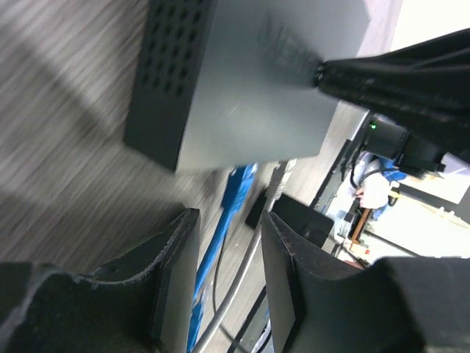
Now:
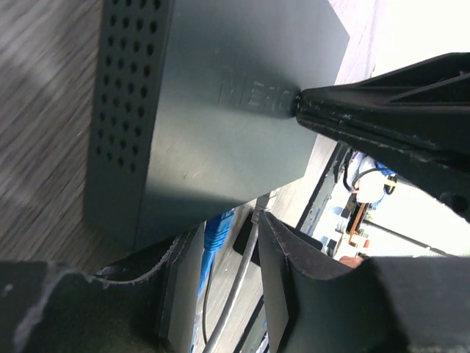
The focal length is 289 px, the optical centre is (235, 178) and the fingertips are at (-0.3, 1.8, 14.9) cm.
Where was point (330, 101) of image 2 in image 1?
[354, 68]
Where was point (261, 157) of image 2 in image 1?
[283, 118]
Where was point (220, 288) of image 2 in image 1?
[230, 263]
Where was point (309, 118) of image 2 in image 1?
[332, 86]
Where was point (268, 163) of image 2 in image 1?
[289, 127]
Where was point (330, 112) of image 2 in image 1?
[353, 78]
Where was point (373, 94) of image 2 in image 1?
[394, 65]
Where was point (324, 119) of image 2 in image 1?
[347, 86]
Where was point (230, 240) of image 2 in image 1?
[244, 214]
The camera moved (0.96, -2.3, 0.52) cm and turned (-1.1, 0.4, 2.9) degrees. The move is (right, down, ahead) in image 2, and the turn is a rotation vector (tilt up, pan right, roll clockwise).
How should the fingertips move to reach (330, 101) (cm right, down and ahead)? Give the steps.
Same point in image 1: (354, 68)
Lens distortion: small
With the camera's turn undone = (354, 68) rotated by (1.1, -0.4, -2.9) degrees = (347, 56)
Shift in y = 56 − 101 = -45 px
Pixels from centre = 56 − 178 = -122 px
Depth = (focal length × move down − pixels from centre × move ahead) ÷ shift = (289 × (-2.3) − (-122) × 0.52) ÷ (-45) = (-664.7 − (-63.44)) ÷ (-45) = -601.26 ÷ (-45) = 13.4 cm
Right of the camera = (x − centre x) × depth ÷ focal length = (330 − 235) × 13.4 ÷ 289 = 4.4 cm
Down from the camera = (y − centre y) × depth ÷ focal length = (101 − 178) × 13.4 ÷ 289 = -3.6 cm
From the fingertips = (right, down, depth) − fingertips = (4.4, -3.6, 13.4) − (-0.3, 1.8, 14.9) = (4.7, -5.4, -1.5) cm
Would the fingertips close on that exact spot? no
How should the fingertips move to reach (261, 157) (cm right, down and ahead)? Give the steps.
Same point in image 1: (283, 118)
Lens distortion: small
With the camera's turn undone = (283, 118) rotated by (1.1, -0.4, -2.9) degrees = (278, 110)
Shift in y = 110 − 157 = -47 px
Pixels from centre = 110 − 178 = -68 px
Depth = (focal length × move down − pixels from centre × move ahead) ÷ shift = (289 × (-2.3) − (-68) × 0.52) ÷ (-47) = (-664.7 − (-35.36)) ÷ (-47) = -629.34 ÷ (-47) = 13.4 cm
Right of the camera = (x − centre x) × depth ÷ focal length = (261 − 235) × 13.4 ÷ 289 = 1.2 cm
Down from the camera = (y − centre y) × depth ÷ focal length = (157 − 178) × 13.4 ÷ 289 = -1.0 cm
From the fingertips = (right, down, depth) − fingertips = (1.2, -1.0, 13.4) − (-0.3, 1.8, 14.9) = (1.5, -2.8, -1.5) cm
Would the fingertips close on that exact spot? no
